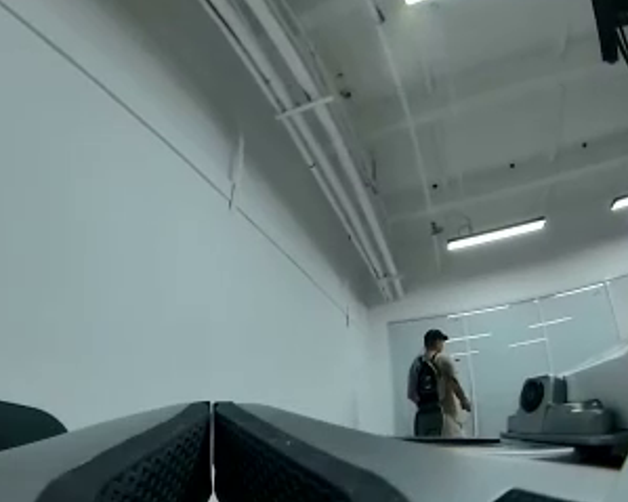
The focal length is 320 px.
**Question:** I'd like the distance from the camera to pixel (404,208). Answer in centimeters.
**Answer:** Maybe 428.3 cm.

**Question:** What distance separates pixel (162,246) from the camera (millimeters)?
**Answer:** About 1127 mm.

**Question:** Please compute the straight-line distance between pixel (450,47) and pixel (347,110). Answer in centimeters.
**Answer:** Approximately 105.2 cm.

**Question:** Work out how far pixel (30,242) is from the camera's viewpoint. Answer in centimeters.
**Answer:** Depth: 62.6 cm.

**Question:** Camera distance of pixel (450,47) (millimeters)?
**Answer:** Pixel (450,47) sits about 2420 mm away.

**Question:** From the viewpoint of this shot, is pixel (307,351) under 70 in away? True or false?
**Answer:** false

